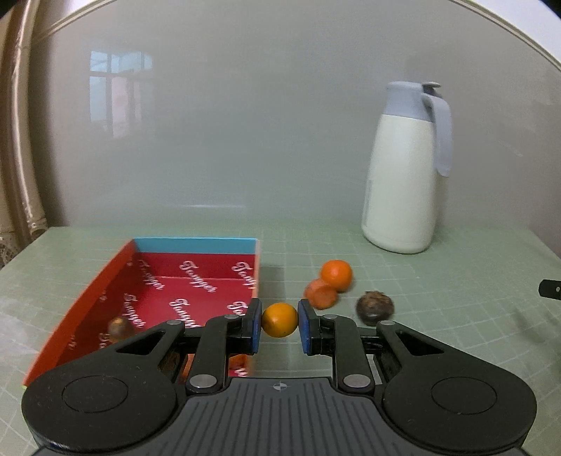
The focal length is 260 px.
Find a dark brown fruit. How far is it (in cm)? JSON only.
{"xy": [374, 307], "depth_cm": 25.0}
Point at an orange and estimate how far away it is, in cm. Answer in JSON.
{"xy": [279, 319], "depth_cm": 12.3}
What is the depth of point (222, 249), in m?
0.31
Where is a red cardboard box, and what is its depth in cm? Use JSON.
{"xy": [193, 281], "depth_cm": 31.6}
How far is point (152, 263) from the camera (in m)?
0.31
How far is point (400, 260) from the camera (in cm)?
36.9
